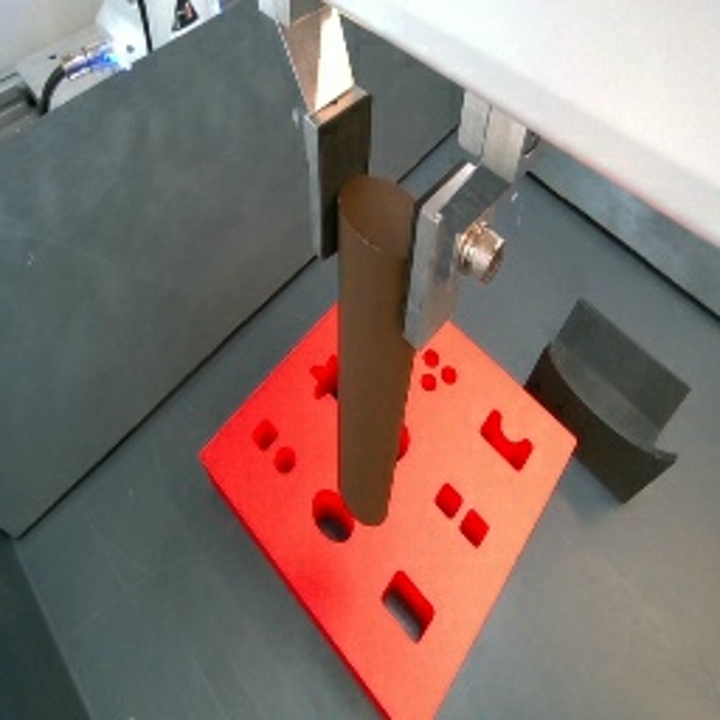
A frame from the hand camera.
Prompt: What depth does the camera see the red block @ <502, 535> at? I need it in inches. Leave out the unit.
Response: 13.4

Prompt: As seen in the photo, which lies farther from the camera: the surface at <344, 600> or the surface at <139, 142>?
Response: surface at <139, 142>

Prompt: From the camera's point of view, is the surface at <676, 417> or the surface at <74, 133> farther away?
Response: surface at <676, 417>

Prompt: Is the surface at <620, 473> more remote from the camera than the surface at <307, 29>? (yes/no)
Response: yes

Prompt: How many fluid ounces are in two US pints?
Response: There are 32 US fluid ounces in two US pints.

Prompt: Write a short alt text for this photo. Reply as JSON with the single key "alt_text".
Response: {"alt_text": "A metal gripper holds a brown cylinder upright above a red board with variously shaped holes."}

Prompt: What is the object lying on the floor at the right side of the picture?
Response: It is a dark grey block with a curved scoop cut out of it.

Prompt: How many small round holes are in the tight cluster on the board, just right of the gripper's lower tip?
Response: Three holes

